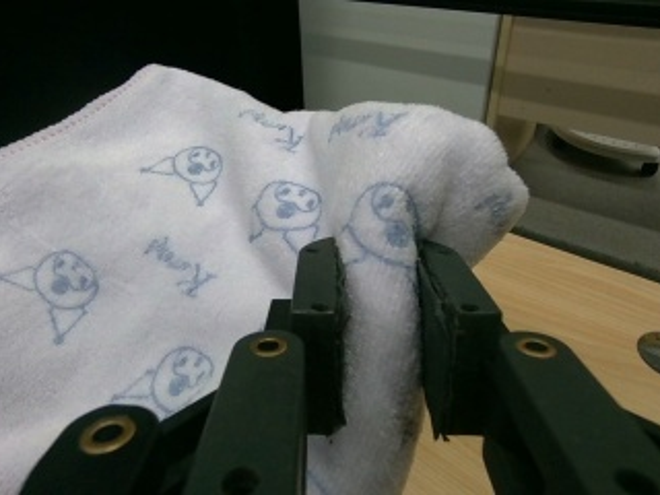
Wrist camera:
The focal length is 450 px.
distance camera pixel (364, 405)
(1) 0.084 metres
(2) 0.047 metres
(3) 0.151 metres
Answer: (1) 0.084 metres
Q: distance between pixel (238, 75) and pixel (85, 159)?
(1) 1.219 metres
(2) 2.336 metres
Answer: (1) 1.219 metres
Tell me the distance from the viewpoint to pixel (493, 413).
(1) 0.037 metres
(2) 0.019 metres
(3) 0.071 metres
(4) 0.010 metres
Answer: (3) 0.071 metres
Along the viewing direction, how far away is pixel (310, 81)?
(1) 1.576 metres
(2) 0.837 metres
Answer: (1) 1.576 metres
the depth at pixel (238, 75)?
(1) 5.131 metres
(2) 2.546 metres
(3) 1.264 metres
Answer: (3) 1.264 metres
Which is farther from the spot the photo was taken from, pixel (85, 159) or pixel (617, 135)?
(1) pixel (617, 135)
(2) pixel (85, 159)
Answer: (1) pixel (617, 135)
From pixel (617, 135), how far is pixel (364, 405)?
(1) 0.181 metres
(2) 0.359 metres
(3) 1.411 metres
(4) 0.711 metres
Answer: (3) 1.411 metres
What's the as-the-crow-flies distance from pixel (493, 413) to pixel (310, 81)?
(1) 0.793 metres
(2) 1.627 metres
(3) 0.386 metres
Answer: (2) 1.627 metres
